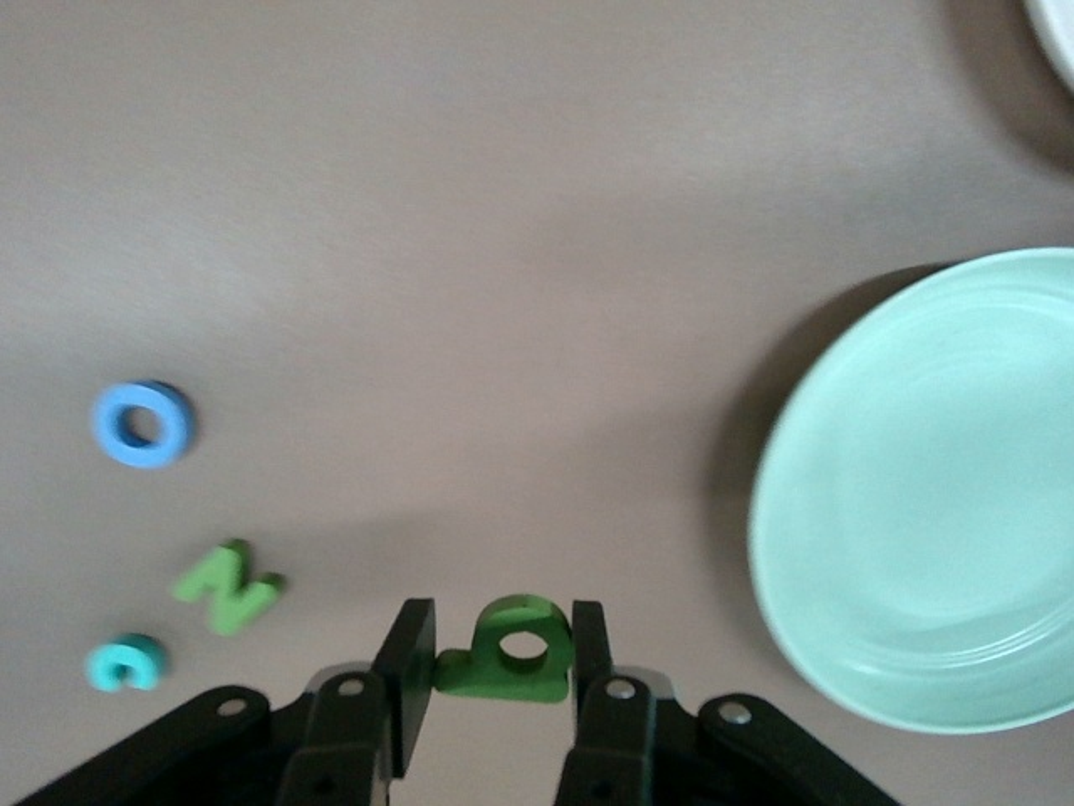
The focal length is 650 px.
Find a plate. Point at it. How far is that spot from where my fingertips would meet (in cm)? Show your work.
Where the fingertips would meet: at (501, 656), depth ≈ 16.4 cm
Plate: at (912, 511), depth ≈ 27.2 cm
Ahead = object depth - fingertip depth = 27.2 - 16.4 = 10.8 cm
Right of the fingertips ≈ 16.6 cm
Down from the fingertips ≈ -2.0 cm
Straight-line distance = sqrt(ahead^2 + right^2 + down^2) = sqrt(10.8^2 + 16.6^2 + (-2.0)^2) = 19.9 cm
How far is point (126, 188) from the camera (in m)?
0.233
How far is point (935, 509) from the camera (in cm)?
27.2
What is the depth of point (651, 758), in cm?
9.9
